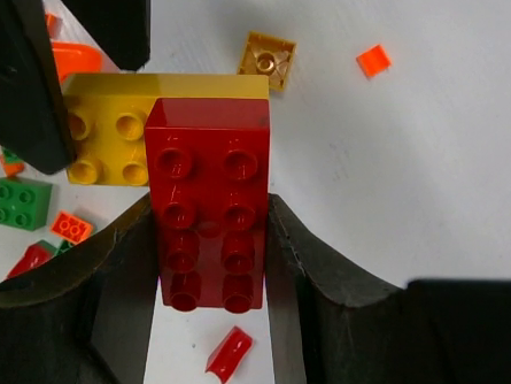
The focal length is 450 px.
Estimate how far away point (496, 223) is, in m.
0.300
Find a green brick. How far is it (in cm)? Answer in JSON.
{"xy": [21, 200], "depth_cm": 30.6}
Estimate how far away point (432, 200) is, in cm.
30.3
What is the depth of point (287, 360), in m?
0.074
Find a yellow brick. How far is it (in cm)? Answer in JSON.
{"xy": [108, 104], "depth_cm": 12.9}
